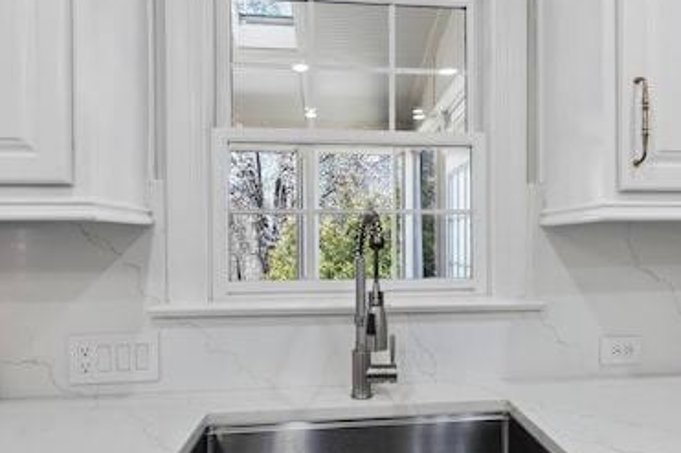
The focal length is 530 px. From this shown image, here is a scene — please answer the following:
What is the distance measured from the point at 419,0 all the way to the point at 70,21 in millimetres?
910

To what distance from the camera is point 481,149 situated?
1490 millimetres

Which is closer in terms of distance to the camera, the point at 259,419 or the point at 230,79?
the point at 259,419

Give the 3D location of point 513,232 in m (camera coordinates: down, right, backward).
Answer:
(0.02, 0.48, -1.43)

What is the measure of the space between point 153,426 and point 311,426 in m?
0.34

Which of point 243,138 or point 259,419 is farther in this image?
point 243,138

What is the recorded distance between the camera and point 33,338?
4.43ft

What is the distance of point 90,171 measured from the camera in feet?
3.56

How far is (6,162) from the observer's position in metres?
1.06

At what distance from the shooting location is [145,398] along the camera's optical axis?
52.6 inches

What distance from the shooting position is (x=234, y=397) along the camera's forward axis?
1.33 m

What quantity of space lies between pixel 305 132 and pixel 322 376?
0.66 metres

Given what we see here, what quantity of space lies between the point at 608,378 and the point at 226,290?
1.07 m

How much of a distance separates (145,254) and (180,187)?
19 cm

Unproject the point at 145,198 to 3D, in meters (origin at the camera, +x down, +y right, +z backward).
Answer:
(-0.07, -0.47, -1.36)

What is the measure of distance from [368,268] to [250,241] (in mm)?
337

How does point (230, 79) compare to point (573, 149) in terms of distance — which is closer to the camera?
point (573, 149)

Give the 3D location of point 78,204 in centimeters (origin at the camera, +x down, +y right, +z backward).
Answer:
(-4, -50, -108)

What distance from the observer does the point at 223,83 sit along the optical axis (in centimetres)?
150

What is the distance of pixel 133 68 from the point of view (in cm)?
129

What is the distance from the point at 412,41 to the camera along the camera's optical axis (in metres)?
1.57
